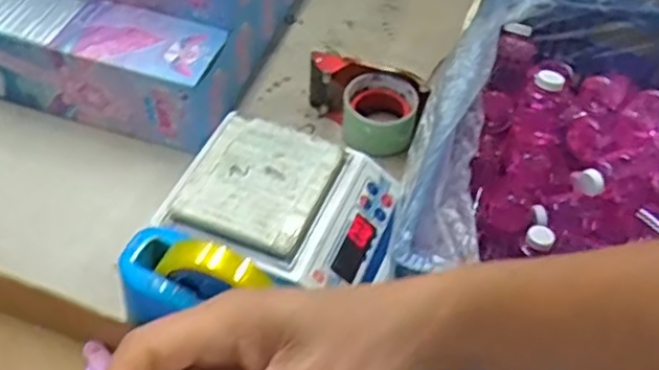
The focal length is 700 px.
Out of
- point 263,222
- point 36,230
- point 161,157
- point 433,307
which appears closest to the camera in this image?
point 433,307

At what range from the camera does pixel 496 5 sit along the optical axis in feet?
2.787

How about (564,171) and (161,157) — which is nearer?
(161,157)

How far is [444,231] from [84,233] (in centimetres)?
35.9

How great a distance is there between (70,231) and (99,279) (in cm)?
9.2

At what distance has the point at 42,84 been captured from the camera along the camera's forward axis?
78.3 centimetres

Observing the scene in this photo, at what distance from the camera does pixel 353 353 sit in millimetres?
262

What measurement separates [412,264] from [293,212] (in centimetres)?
12.6

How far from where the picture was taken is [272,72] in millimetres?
885

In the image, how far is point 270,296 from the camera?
0.269 meters

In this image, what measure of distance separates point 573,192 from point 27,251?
65.4 centimetres

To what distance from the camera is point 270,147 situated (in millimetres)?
707

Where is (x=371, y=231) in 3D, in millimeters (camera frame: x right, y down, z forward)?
(42, 46, 695)

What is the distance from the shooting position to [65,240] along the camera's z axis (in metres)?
0.702

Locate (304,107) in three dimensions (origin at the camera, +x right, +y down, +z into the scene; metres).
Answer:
(-0.030, -0.094, 0.854)

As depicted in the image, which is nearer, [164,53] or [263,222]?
[263,222]

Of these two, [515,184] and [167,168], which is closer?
[167,168]

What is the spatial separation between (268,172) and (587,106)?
475 mm

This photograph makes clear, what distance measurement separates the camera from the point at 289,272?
633 millimetres

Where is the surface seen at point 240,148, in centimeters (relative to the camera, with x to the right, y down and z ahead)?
(-8.9, -3.6, 70.2)

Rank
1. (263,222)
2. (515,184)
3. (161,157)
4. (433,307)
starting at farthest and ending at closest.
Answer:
(515,184) > (161,157) > (263,222) > (433,307)

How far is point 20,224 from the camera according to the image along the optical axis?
716mm

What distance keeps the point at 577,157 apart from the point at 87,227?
2.042 ft
